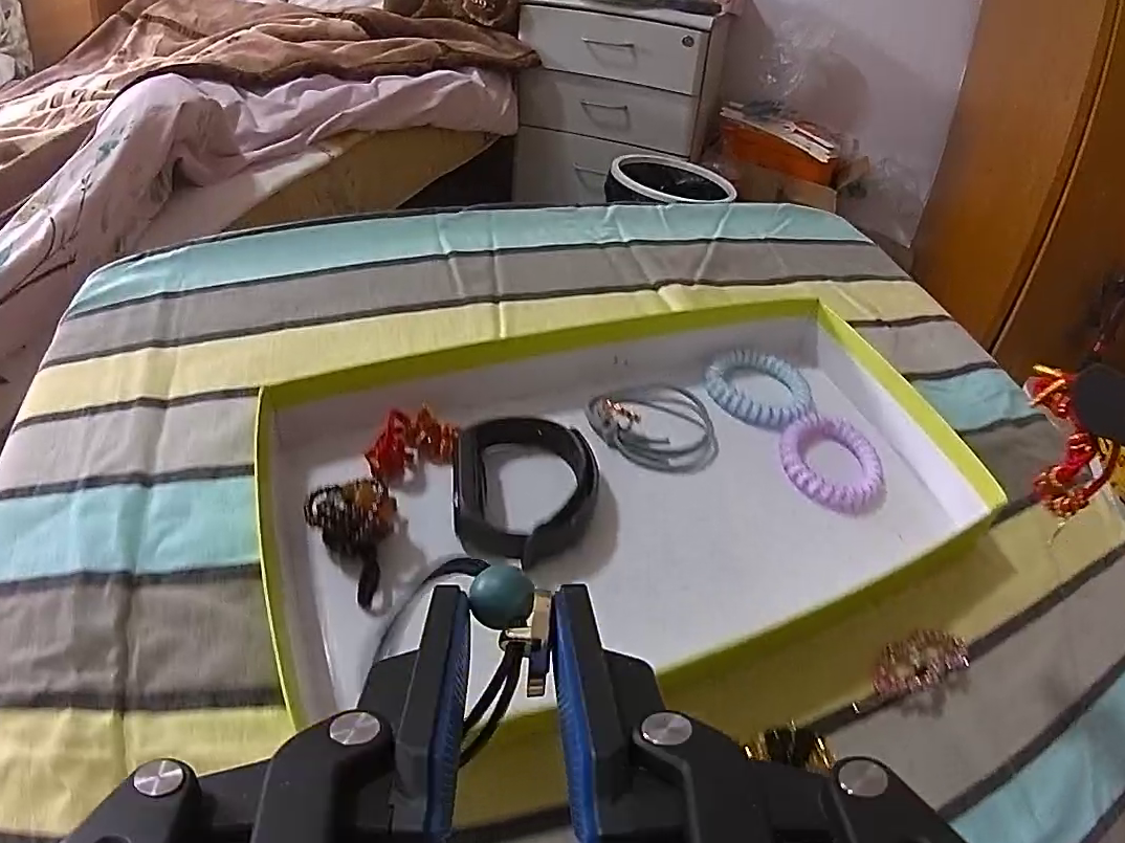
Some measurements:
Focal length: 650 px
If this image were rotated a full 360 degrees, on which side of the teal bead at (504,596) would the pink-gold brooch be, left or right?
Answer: right
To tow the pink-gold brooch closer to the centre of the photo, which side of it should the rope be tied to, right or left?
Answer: left
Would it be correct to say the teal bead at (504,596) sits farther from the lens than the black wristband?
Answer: no
